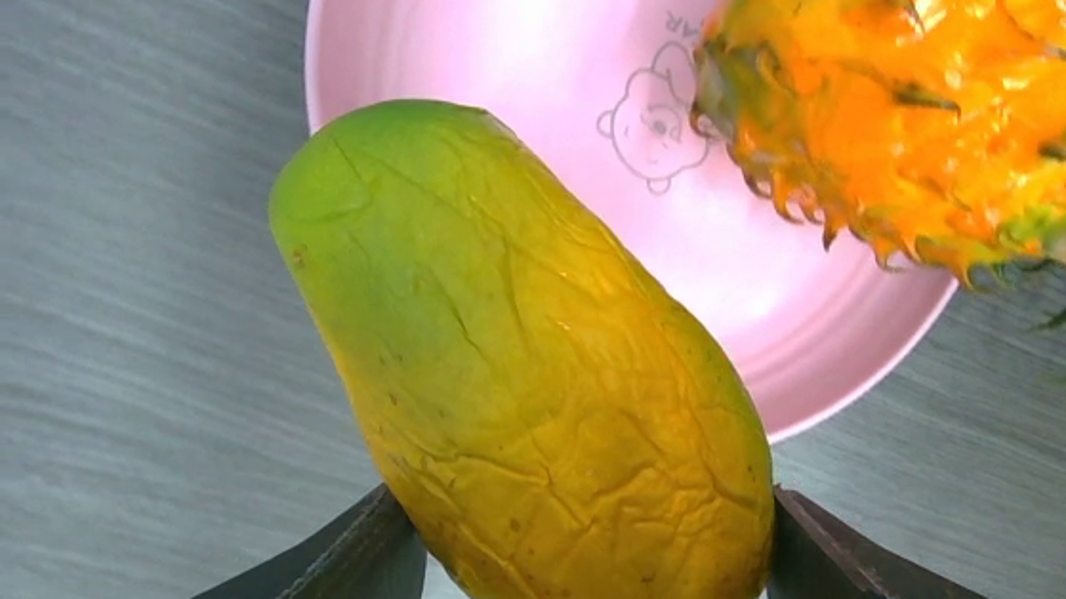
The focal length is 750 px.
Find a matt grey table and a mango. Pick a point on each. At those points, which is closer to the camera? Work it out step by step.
Matt grey table: at (134, 330), depth ≈ 21.5 cm
Mango: at (513, 371), depth ≈ 10.8 cm
Depths: 10.8 < 21.5
Closer: mango
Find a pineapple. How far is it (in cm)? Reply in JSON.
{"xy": [933, 82], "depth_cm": 14.4}
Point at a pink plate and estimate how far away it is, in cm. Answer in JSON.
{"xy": [513, 61], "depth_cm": 21.4}
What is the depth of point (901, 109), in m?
0.148
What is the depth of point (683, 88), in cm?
22.5
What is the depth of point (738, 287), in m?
0.241
